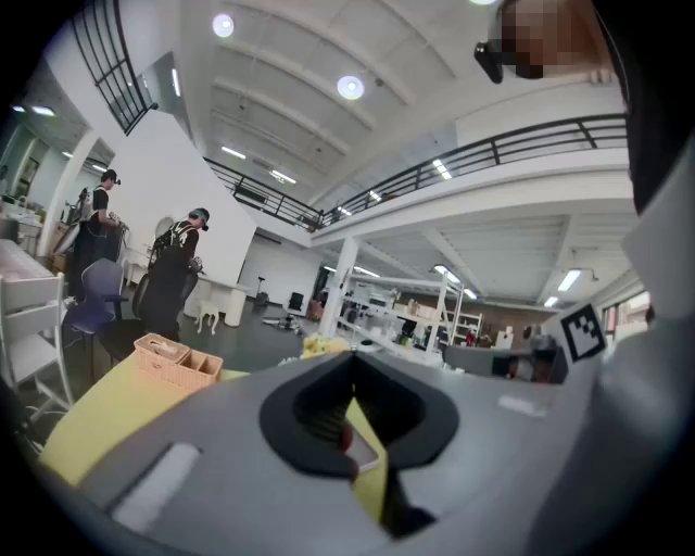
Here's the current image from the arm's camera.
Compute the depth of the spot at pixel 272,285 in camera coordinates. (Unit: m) about 5.31 m
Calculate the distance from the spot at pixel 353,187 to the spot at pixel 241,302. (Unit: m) about 5.05 m
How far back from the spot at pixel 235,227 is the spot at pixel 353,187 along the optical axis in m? about 2.69 m
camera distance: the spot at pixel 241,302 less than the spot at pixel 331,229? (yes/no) yes
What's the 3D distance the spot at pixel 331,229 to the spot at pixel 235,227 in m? about 2.21 m
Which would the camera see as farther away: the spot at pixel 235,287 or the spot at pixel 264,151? the spot at pixel 264,151
